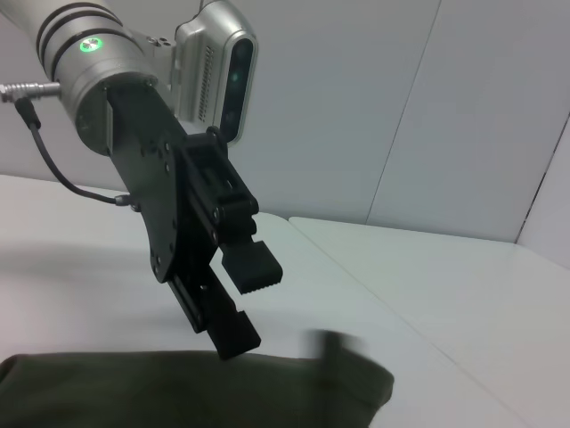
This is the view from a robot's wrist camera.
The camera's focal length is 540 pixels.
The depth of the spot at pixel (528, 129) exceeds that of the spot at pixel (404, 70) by 163 mm.
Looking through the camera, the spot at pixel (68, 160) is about 766 mm away.
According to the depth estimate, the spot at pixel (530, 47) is 1017 mm from the camera.
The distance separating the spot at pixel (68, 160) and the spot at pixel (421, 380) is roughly 558 mm.
